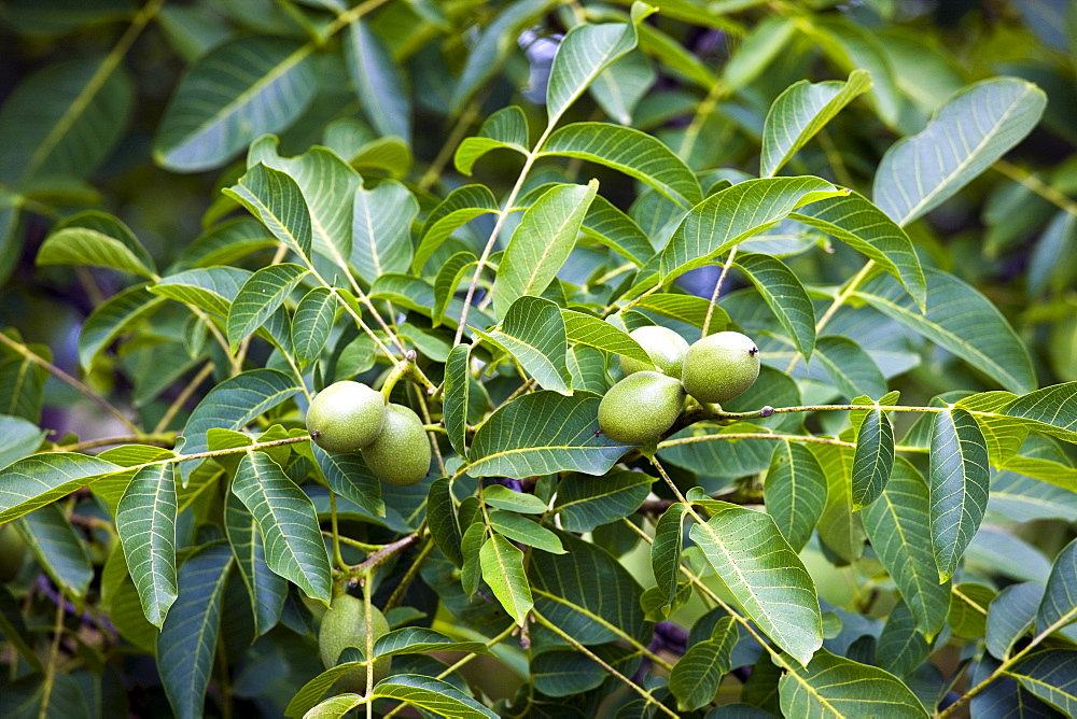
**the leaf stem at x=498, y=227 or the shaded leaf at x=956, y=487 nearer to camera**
shaded leaf

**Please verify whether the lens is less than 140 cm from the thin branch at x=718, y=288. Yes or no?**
yes

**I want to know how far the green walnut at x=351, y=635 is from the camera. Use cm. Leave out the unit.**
60.7

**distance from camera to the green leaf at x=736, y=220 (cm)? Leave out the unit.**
59.7

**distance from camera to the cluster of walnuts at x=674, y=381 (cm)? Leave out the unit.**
58.3

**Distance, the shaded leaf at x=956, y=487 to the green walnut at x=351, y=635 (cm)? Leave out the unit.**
29.0

